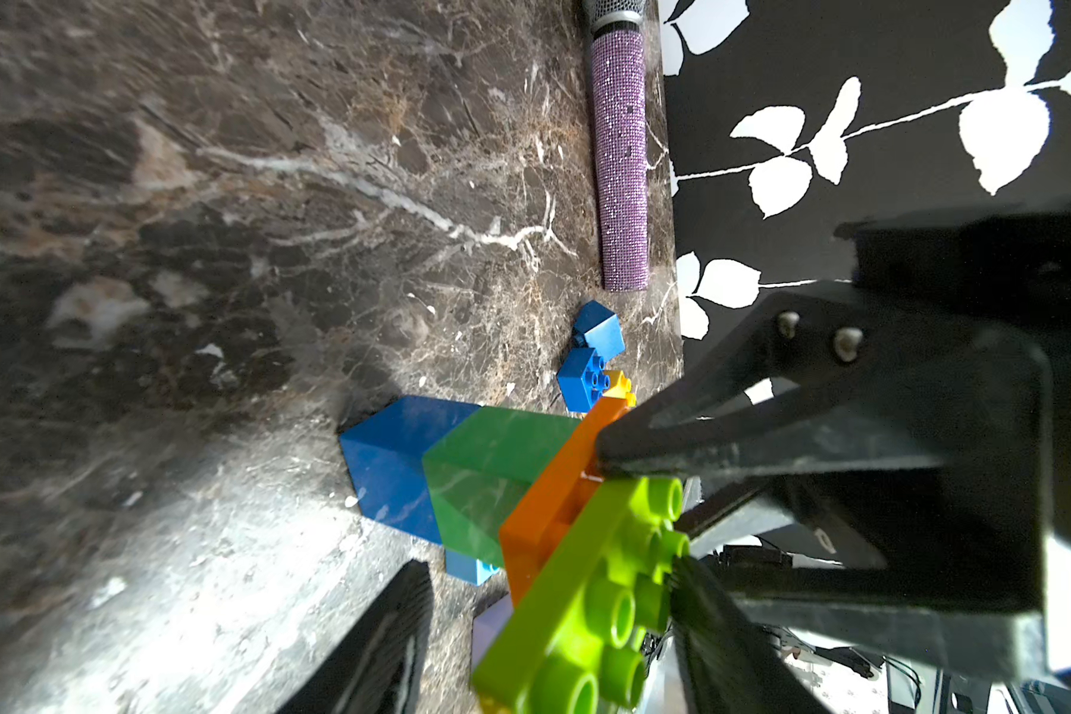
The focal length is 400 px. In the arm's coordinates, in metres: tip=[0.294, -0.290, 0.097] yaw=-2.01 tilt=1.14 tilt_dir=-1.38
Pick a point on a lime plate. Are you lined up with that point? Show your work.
Lime plate: pixel (576, 607)
Going straight down, the gripper lands at: (333, 518)
Gap right in the image: about -0.024 m, after correcting for the viewing angle (in raw pixels, the point is right of the landing spot)
Gap up in the image: about 0.008 m, after correcting for the viewing angle (in raw pixels, the point is below the landing spot)
Image right, in the arm's axes = (cos(yaw), sin(yaw)) = (cos(-2.01), sin(-2.01)) = (-0.425, -0.905)
Image up, in the arm's axes = (-sin(yaw), cos(yaw)) = (0.905, -0.425)
Move = gap right * image right + gap up * image up = -0.024 * (-0.425, -0.905) + 0.008 * (0.905, -0.425) = (0.017, 0.018) m
Goal = tip + move = (0.294, -0.290) + (0.017, 0.018) = (0.311, -0.272) m
Distance to move = sqrt(0.017^2 + 0.018^2) = 0.025 m
Lined up (within 0.02 m)? 0.025 >= 0.02, so no
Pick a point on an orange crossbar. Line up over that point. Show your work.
Orange crossbar: pixel (548, 512)
Going straight down, the gripper lands at: (333, 518)
Gap right in the image: about -0.009 m, after correcting for the viewing angle (in raw pixels, the point is right of the landing spot)
Gap up in the image: about 0.017 m
Image right, in the arm's axes = (cos(yaw), sin(yaw)) = (cos(-2.01), sin(-2.01)) = (-0.425, -0.905)
Image up, in the arm's axes = (-sin(yaw), cos(yaw)) = (0.905, -0.425)
Move = gap right * image right + gap up * image up = -0.009 * (-0.425, -0.905) + 0.017 * (0.905, -0.425) = (0.019, 0.001) m
Goal = tip + move = (0.294, -0.290) + (0.019, 0.001) = (0.313, -0.289) m
Distance to move = sqrt(0.019^2 + 0.001^2) = 0.019 m
Lined up to begin with (within 0.02 m)? 0.019 < 0.02, so yes
